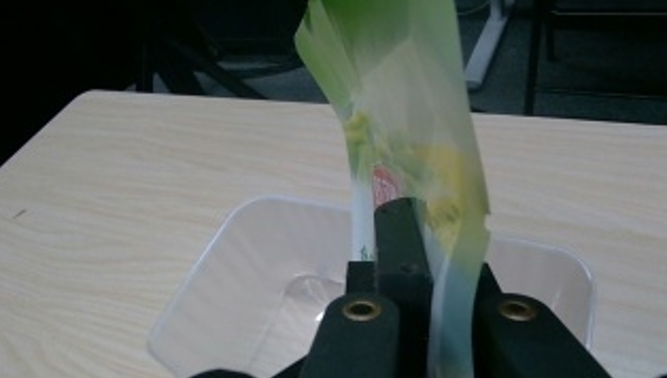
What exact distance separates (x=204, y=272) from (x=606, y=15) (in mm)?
965

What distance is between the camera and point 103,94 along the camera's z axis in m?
0.701

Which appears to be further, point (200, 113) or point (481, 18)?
point (481, 18)

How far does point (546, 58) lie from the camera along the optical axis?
4.727 feet

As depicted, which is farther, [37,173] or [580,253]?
[37,173]

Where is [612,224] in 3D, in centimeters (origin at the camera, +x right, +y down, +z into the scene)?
(21.7, 2.7, 34.1)

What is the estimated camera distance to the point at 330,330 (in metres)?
0.067

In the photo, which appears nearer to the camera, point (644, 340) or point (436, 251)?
point (436, 251)

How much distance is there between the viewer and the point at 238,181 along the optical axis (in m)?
0.495

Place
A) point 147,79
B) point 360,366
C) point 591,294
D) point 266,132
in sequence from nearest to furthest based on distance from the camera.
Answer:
1. point 360,366
2. point 591,294
3. point 266,132
4. point 147,79

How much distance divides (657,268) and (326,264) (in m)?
0.245

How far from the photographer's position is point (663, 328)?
28.2cm

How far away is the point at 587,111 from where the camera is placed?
4.099ft

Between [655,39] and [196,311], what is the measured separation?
5.306 ft

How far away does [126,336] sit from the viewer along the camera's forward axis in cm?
40.3

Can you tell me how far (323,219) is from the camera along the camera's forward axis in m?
0.322

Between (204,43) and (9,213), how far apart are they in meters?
1.344

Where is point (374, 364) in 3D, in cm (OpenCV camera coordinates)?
(0.5, 2.3, 5.9)

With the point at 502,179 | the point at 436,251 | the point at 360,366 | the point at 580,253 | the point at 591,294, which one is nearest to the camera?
the point at 360,366

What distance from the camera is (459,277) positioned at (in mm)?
75

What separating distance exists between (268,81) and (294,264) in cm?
155.1

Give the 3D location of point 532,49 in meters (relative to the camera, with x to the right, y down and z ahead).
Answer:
(0.468, -0.328, 1.063)

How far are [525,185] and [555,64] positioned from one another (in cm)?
121.6
